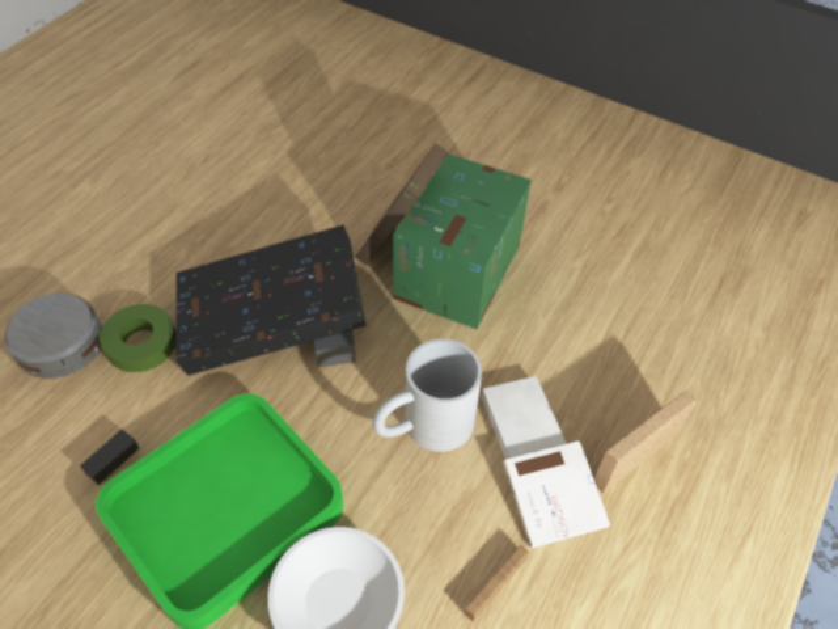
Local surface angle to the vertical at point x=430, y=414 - 0 degrees
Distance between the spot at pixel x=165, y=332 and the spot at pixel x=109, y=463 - 143 millimetres
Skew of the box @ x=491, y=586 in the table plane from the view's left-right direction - 48 degrees
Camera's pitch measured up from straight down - 38 degrees
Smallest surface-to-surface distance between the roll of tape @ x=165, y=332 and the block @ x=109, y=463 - 72 millimetres
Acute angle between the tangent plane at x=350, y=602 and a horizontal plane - 0 degrees
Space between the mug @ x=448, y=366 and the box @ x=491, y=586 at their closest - 110 millimetres
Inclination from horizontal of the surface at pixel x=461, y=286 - 90 degrees
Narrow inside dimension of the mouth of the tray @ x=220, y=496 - 136 millimetres
